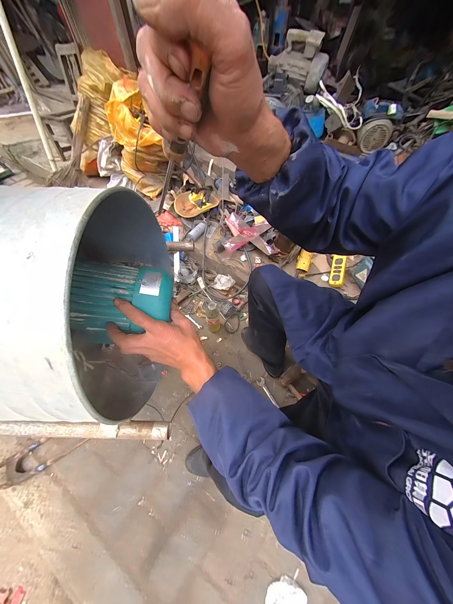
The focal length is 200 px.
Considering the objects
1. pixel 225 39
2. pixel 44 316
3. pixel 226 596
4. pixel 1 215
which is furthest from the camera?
pixel 226 596

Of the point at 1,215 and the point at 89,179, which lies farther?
the point at 89,179

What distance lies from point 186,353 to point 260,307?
31.1 cm

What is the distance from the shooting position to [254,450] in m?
0.273

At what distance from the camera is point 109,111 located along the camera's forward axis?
3.140 feet

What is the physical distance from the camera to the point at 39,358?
0.192 m

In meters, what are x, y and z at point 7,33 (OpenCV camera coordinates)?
(-1.200, -1.469, 1.089)

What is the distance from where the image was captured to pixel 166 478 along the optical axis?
71.7cm

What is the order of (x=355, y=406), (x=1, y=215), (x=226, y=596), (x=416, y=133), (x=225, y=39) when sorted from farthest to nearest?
(x=416, y=133), (x=226, y=596), (x=355, y=406), (x=1, y=215), (x=225, y=39)

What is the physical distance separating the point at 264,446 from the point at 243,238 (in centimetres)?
91.1

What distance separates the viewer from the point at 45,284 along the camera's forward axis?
7.32 inches

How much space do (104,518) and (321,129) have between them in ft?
7.013

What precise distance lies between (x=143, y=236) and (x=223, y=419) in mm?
420

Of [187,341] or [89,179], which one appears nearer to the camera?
[187,341]

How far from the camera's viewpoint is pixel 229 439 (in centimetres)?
28.1

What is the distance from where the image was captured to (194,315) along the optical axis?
3.473 feet

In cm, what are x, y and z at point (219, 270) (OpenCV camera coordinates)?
(-4.0, -18.1, 114.2)

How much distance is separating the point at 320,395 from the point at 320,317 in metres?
0.202

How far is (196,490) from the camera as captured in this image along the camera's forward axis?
0.707 metres

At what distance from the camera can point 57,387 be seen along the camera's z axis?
0.204 meters

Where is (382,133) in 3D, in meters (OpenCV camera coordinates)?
(0.907, -0.982, 1.156)

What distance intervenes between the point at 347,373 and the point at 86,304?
42.8 cm

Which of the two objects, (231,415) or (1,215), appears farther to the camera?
(231,415)
